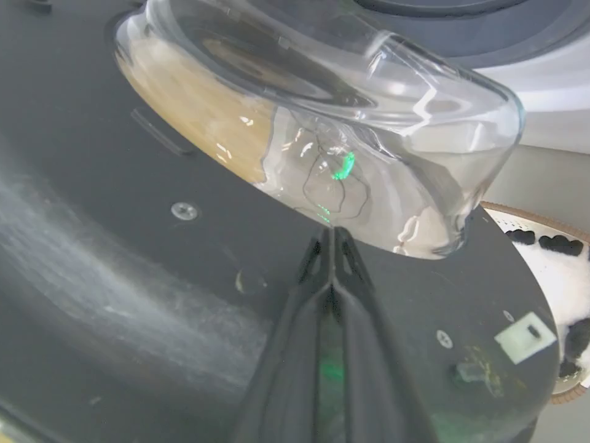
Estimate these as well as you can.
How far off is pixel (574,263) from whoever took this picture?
I'd estimate 355 millimeters.
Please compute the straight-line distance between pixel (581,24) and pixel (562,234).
roughly 281 millimeters
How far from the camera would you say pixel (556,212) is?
Approximately 464 millimeters.
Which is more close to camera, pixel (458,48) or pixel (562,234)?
Pixel (458,48) is in front.
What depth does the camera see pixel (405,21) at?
About 345 millimeters from the camera.
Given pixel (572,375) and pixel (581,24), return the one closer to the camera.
Pixel (581,24) is closer to the camera.
